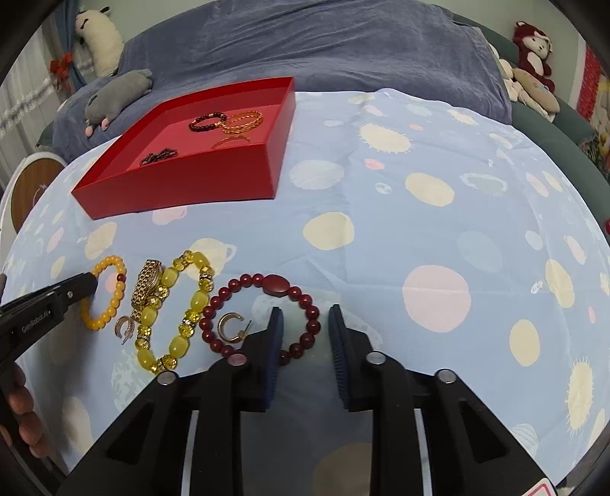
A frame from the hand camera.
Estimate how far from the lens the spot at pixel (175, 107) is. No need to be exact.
~30 centimeters
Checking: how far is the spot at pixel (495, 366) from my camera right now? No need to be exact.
~10 centimeters
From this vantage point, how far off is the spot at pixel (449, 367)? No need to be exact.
~10 centimeters
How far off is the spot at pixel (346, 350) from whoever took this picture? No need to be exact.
~8 centimeters
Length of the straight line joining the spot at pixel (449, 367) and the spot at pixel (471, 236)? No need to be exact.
~10 centimeters
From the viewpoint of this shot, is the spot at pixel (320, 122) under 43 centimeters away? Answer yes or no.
yes
